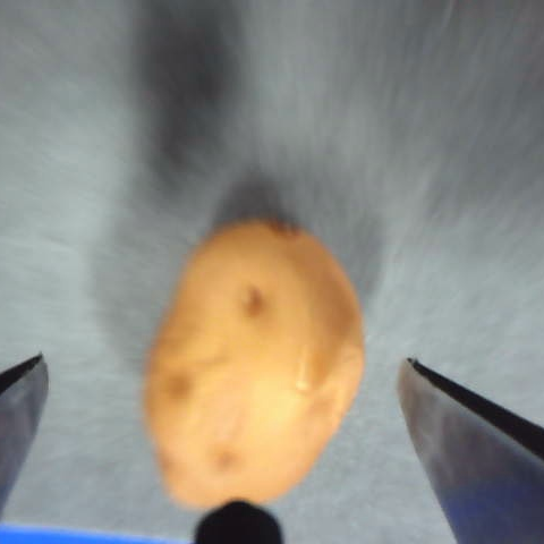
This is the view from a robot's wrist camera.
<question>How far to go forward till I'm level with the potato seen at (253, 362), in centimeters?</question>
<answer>1.3 centimeters ahead.</answer>
